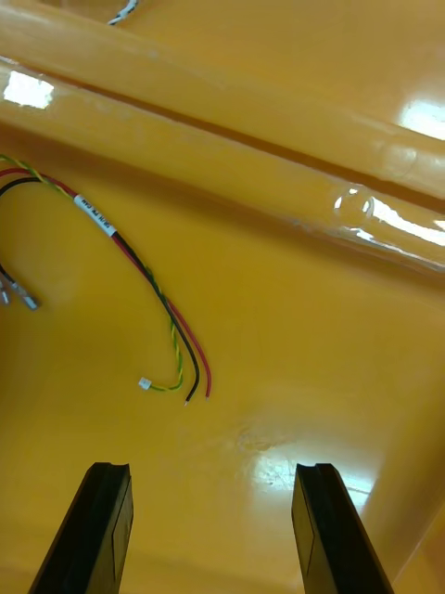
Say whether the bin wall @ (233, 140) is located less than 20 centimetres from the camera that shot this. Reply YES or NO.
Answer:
YES
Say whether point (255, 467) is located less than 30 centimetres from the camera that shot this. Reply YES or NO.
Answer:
YES
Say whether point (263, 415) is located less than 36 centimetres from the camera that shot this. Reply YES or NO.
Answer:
YES
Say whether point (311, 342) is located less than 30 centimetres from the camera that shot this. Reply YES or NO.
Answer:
YES
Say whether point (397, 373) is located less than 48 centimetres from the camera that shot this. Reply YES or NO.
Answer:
YES
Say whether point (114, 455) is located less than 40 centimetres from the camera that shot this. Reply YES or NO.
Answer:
YES
